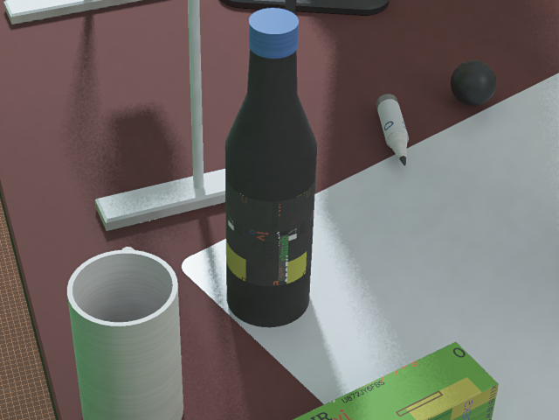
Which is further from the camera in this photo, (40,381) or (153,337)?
(40,381)

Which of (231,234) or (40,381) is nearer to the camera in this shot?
(231,234)

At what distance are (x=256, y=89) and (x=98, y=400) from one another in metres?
0.214

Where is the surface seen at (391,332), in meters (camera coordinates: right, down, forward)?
(0.079, 0.086, 0.858)

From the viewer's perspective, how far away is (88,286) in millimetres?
752

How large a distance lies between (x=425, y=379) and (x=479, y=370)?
3.6 centimetres

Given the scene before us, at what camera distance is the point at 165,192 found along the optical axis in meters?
0.953

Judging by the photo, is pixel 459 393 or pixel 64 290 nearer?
pixel 459 393

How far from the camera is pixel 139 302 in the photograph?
777 mm

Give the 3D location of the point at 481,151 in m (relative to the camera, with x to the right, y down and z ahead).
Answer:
(0.169, -0.049, 1.021)

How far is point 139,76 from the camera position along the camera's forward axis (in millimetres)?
1097

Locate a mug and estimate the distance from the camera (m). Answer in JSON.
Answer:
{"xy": [127, 352], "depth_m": 0.717}

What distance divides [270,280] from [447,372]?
0.449 ft

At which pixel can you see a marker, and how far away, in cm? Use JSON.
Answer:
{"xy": [393, 125], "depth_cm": 101.5}

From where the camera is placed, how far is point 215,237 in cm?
93.1

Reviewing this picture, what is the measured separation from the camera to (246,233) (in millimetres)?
807

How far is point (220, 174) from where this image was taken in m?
0.971

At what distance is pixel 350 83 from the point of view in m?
1.095

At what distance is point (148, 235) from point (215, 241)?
2.02 inches
